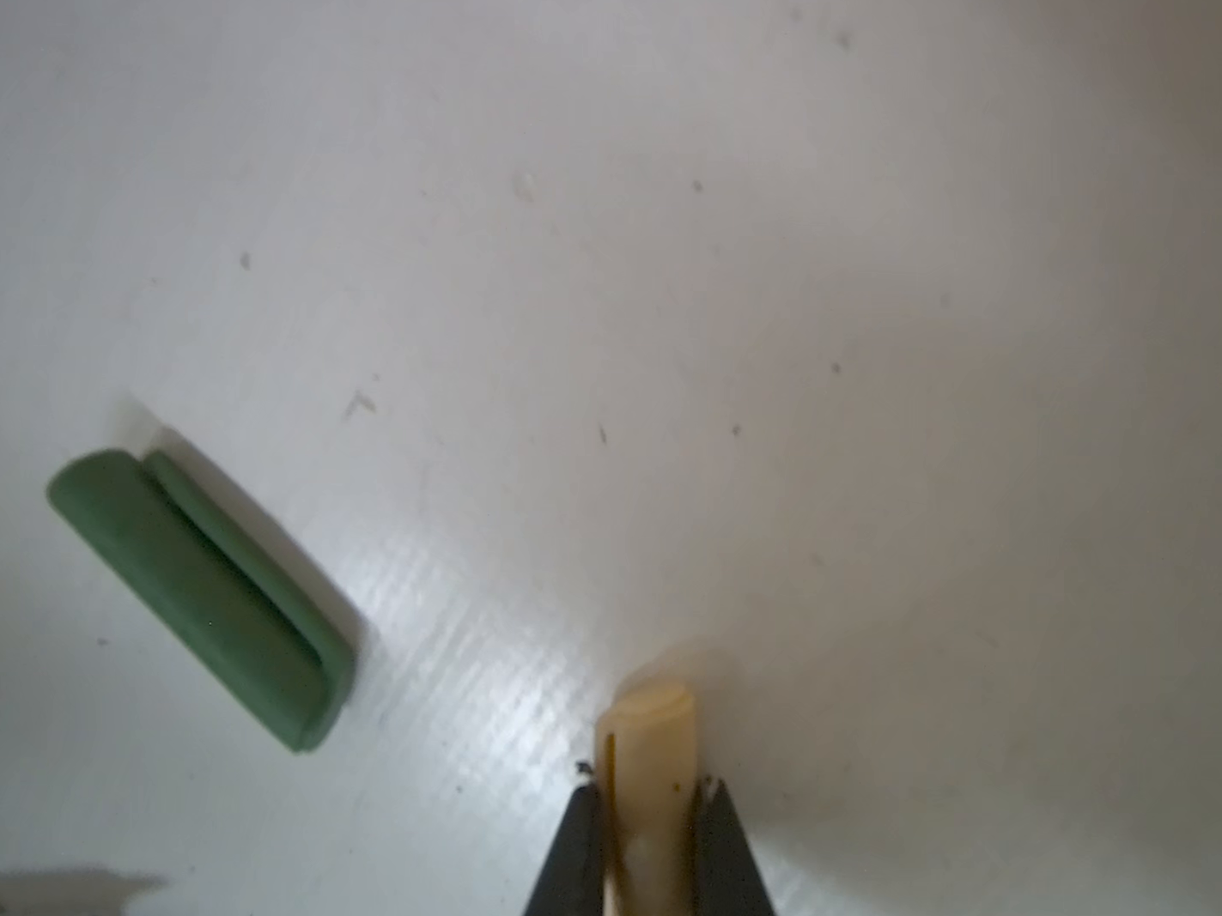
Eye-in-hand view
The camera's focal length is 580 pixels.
Prompt: Up or down: where is the beige cap @ <647, 783> in the image relative to the dark green cap @ <203, 596>?
Response: Down.

Prompt: To end up at the beige cap @ <647, 783>, should the dark green cap @ <203, 596> be nudged left or right?
Response: Right.

